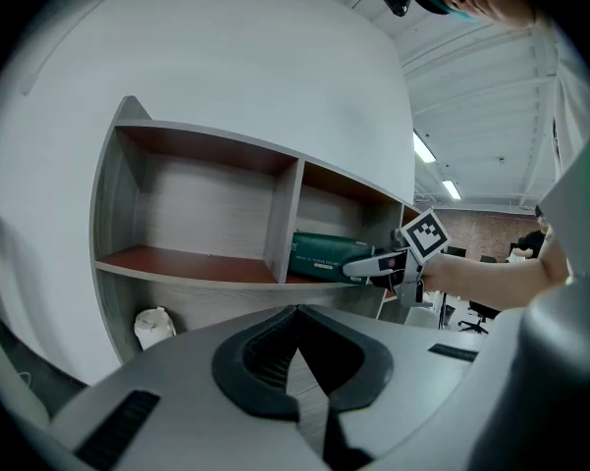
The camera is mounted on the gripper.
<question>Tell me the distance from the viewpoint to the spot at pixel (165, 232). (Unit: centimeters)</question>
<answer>approximately 25.3 cm</answer>
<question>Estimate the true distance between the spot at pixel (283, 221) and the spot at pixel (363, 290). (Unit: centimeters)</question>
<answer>approximately 35.3 cm</answer>
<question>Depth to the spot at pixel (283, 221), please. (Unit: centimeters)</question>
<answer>approximately 25.1 cm</answer>
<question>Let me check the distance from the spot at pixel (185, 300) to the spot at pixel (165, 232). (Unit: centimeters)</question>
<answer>approximately 16.4 cm</answer>
